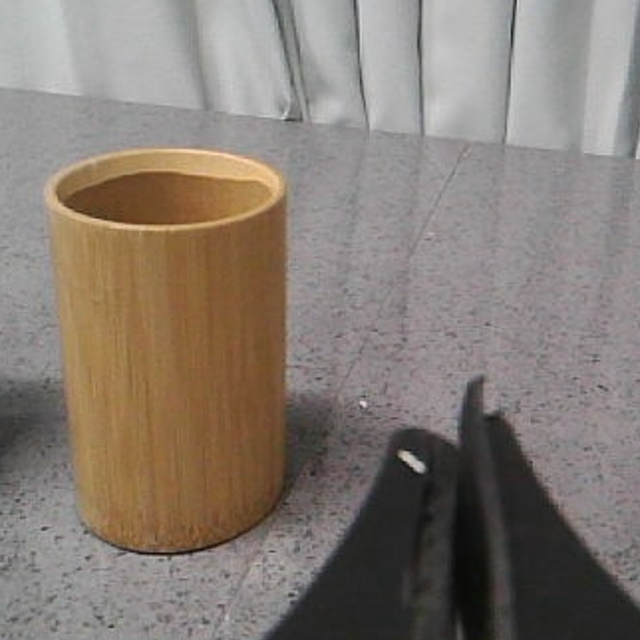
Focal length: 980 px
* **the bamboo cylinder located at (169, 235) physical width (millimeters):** 76
